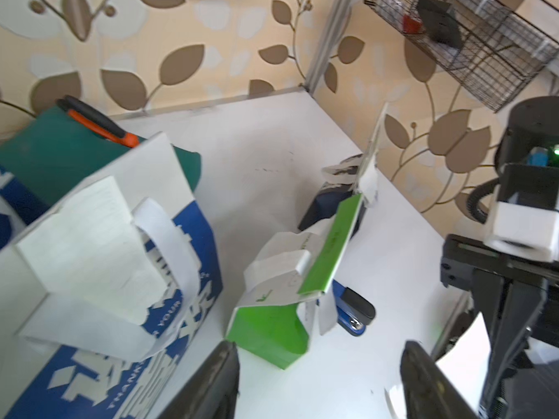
Does the blue stapler seen at (x=354, y=312) or the green-and-white bag seen at (x=281, y=320) sit farther from the camera? Reply in plain English.
Between the blue stapler seen at (x=354, y=312) and the green-and-white bag seen at (x=281, y=320), the greater distance from the camera belongs to the blue stapler.

The slip seen at (x=97, y=243) is how far from the camera? Reply in plain English.
Looking through the camera, the slip seen at (x=97, y=243) is about 0.228m away.

Say the depth of the spot at (x=165, y=194). Reply in plain English.
From the viewpoint of this photo, the spot at (x=165, y=194) is 0.278m away.

Straight-line distance, the blue stapler seen at (x=354, y=312) to the spot at (x=165, y=194)? Reply in plain English.
The actual distance between the blue stapler seen at (x=354, y=312) and the spot at (x=165, y=194) is close to 0.338m.

Which sits in front relative to the camera, the spot at (x=80, y=114) or the spot at (x=16, y=259)? Reply in plain English.
Of the spot at (x=16, y=259) and the spot at (x=80, y=114), the one nearer the lens is the spot at (x=16, y=259).

What depth would a depth sensor at the camera report for the spot at (x=220, y=361)? Reply in plain English.
In camera coordinates, the spot at (x=220, y=361) has a depth of 0.087m.

